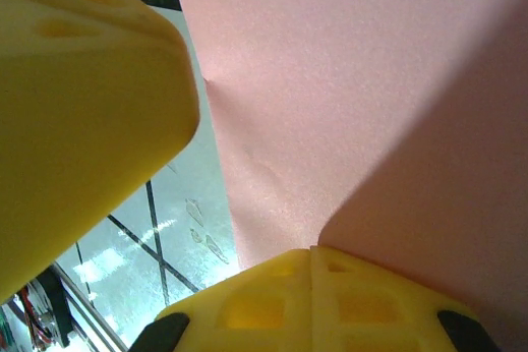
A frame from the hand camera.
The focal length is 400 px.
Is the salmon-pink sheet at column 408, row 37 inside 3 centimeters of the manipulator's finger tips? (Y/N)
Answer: N
